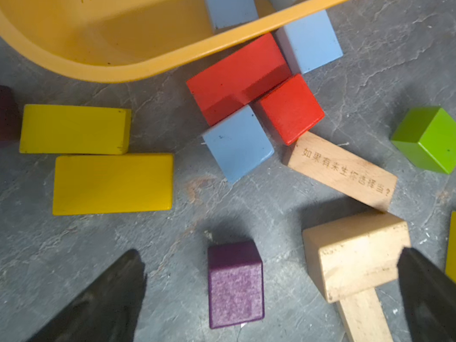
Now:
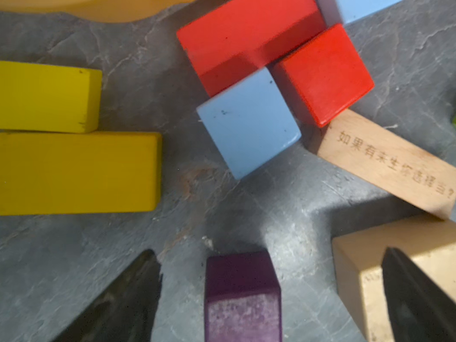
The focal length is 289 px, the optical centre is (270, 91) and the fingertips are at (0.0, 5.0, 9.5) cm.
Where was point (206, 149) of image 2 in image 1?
[207, 164]
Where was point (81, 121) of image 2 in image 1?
[119, 146]
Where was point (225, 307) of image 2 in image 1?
[223, 275]
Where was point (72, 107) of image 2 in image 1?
[113, 136]
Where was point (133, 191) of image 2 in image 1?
[155, 196]
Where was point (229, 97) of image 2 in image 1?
[224, 126]
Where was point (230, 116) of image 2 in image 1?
[225, 139]
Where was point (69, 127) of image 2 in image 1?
[110, 150]
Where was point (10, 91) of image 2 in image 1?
[70, 127]
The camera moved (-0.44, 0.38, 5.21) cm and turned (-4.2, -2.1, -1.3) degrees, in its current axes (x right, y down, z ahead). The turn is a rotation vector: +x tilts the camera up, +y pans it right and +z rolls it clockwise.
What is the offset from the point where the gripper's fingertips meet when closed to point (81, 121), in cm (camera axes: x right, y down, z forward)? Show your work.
In image 1: (119, 146)
Lens distortion: small
Without the rotation = (119, 146) rotated by (4.2, 2.1, 1.3) degrees = (133, 120)
Shift in x = 133 − 81 = 52 px
Pixels from centre = 133 − 270 = -137 px
Depth = (focal length × move right − pixels from centre × move ahead) / shift = (289 × (-0.44) − (-137) × 5.21) / 52 = (-127.16 − (-713.77)) / 52 = 586.61 / 52 = 11.3 cm
Right of the camera = (x − centre x) × depth / focal length = (81 − 270) × 11.3 / 289 = -7.4 cm
Down from the camera = (y − centre y) × depth / focal length = (121 − 91) × 11.3 / 289 = 1.2 cm
Offset = (right, down, depth) − fingertips = (-7.4, 1.2, 11.3) − (0.0, 5.0, 9.5) = (-7.4, -3.8, 1.8) cm
Would closing now pinch that exact spot? no
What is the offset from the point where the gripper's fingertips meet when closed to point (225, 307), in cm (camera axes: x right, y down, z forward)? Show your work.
In image 1: (223, 275)
Lens distortion: small
Without the rotation = (223, 275) rotated by (4.2, 2.1, 1.3) degrees = (232, 245)
Shift in y = 245 − 307 = -62 px
Pixels from centre = 245 − 91 = 154 px
Depth = (focal length × move down − pixels from centre × move ahead) / shift = (289 × 0.38 − 154 × 5.21) / (-62) = (109.82 − 802.34) / (-62) = -692.52 / (-62) = 11.2 cm
Right of the camera ≈ -1.7 cm
Down from the camera ≈ 7.9 cm
Offset = (right, down, depth) − fingertips = (-1.7, 7.9, 11.2) − (0.0, 5.0, 9.5) = (-1.7, 2.9, 1.7) cm
Would closing now pinch that exact spot? no
